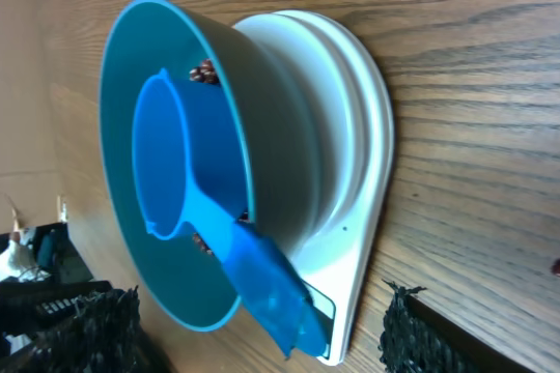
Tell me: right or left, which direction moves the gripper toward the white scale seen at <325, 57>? right
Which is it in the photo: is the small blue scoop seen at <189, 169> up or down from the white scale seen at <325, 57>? down
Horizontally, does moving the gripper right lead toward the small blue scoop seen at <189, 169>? nope
